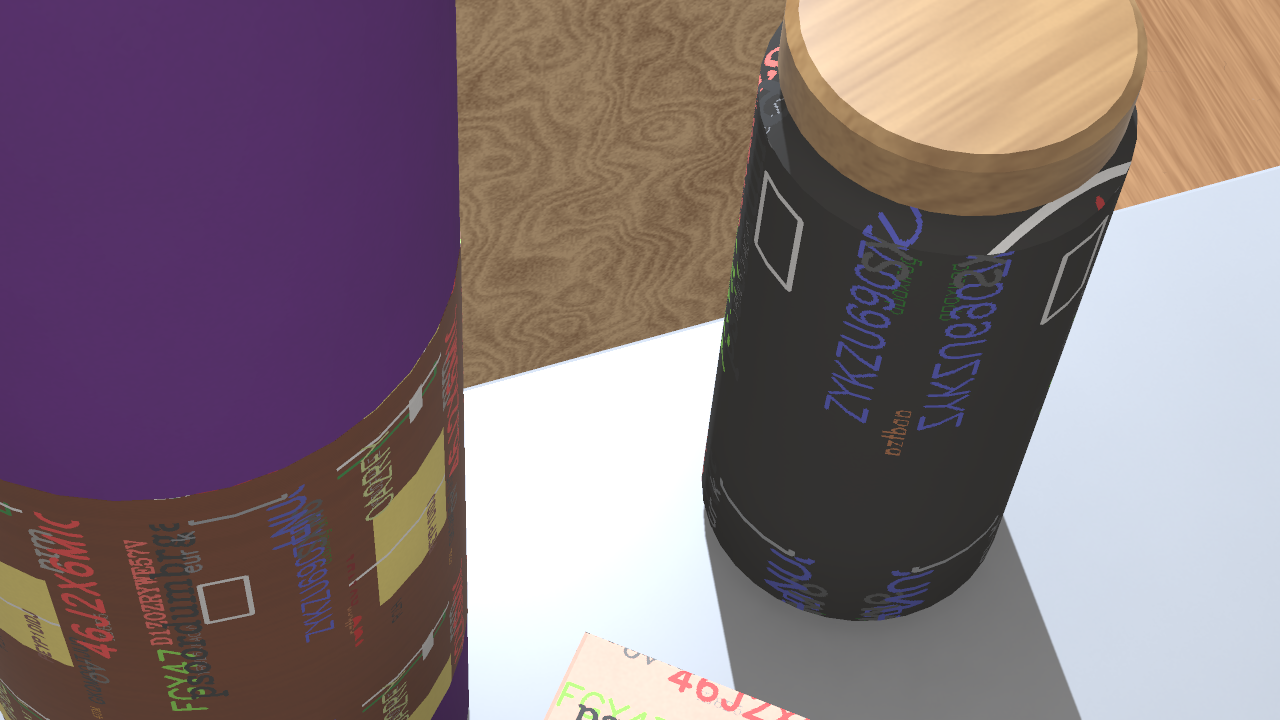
(1) Say whether the point at x=1131, y=569 is located less than 120 centimetres from the camera that shot this.
1. Yes
2. No
Solution: 1
(2) How far apart, point to point, are the jar at x=908, y=283 and the point at x=438, y=439?
1. 5 centimetres
2. 8 centimetres
Solution: 2
(3) Determine the distance from the point at x=742, y=246 to the point at x=444, y=59.
1. 3 centimetres
2. 13 centimetres
3. 6 centimetres
4. 1 centimetre
Solution: 2
(4) What's farther from the viewpoint: the point at x=444, y=59 or the jar at x=908, y=283?
1. the jar at x=908, y=283
2. the point at x=444, y=59
Solution: 1
(5) In this picture, how far from the camera is the point at x=742, y=246?
1. 104 centimetres
2. 42 centimetres
3. 66 centimetres
Solution: 2
